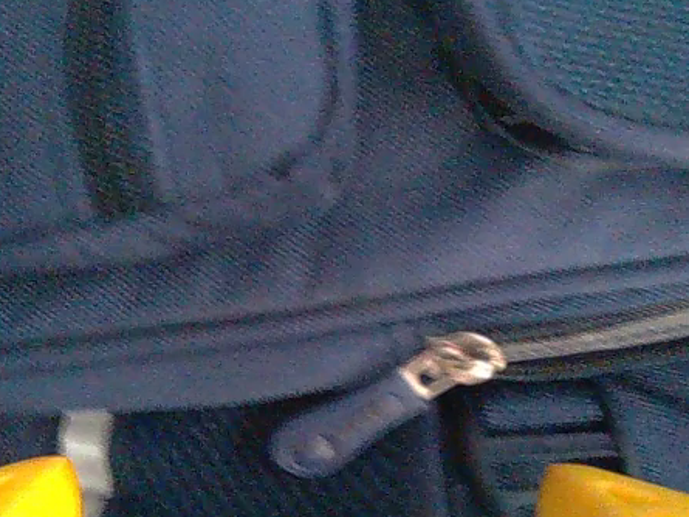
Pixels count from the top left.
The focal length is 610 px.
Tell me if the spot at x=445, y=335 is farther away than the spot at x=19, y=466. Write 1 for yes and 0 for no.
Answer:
1
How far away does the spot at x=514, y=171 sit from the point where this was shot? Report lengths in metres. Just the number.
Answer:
0.110
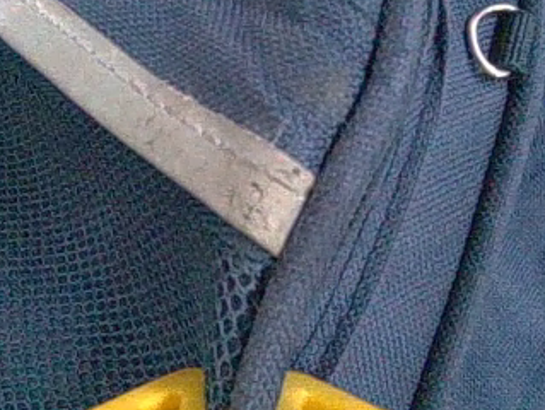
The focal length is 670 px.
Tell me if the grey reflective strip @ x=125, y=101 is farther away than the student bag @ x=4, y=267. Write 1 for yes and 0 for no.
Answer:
0
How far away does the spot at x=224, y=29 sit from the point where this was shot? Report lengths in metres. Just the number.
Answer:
0.092
